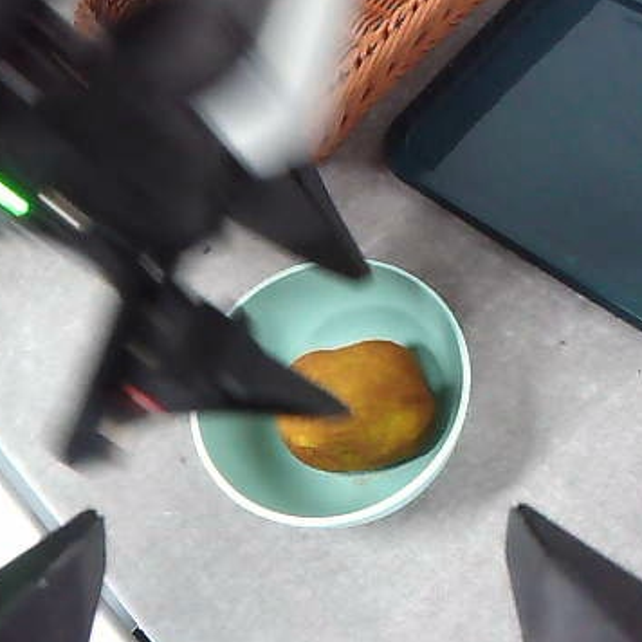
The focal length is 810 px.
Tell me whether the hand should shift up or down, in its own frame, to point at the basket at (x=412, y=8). up
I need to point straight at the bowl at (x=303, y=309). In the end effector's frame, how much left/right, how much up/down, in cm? left by 0.1, then down by 5.1
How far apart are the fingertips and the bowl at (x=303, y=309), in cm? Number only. 25.6
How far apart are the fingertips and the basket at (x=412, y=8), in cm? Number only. 34.3
